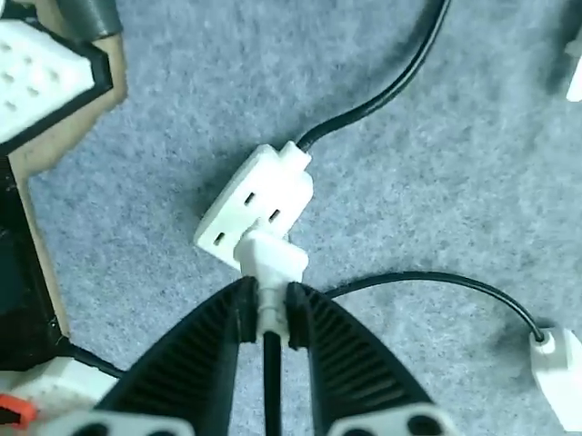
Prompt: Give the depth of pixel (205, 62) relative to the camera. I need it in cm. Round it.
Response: About 15 centimetres from the camera.

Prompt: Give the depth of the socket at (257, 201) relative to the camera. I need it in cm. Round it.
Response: About 16 centimetres from the camera.

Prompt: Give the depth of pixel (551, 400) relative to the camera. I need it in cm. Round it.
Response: About 20 centimetres from the camera.

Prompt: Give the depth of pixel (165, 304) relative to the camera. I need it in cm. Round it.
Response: About 20 centimetres from the camera.

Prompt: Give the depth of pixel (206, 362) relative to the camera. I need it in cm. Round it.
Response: About 9 centimetres from the camera.

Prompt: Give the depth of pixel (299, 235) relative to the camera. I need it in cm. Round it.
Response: About 19 centimetres from the camera.

